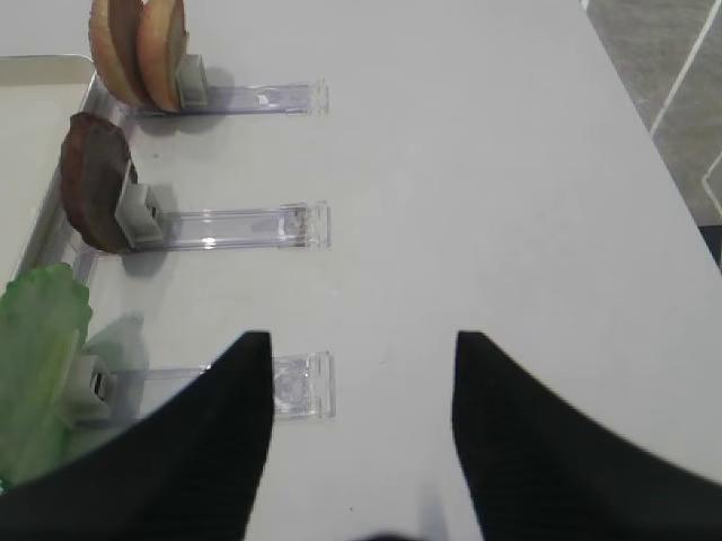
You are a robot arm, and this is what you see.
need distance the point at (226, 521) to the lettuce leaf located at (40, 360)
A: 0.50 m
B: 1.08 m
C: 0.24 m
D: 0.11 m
C
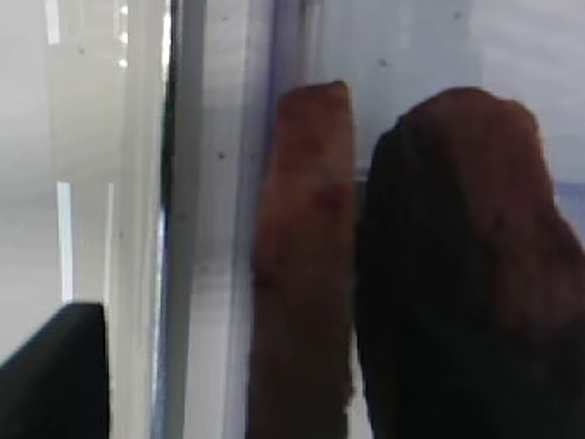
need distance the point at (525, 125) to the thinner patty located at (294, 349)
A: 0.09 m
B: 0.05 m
B
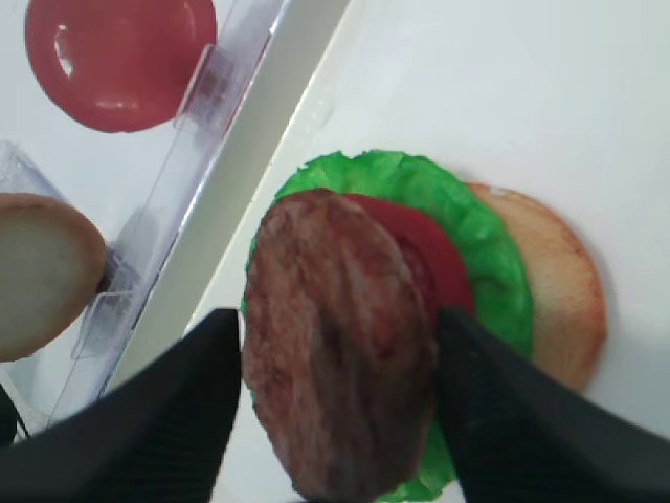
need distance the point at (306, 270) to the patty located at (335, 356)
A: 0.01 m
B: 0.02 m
B
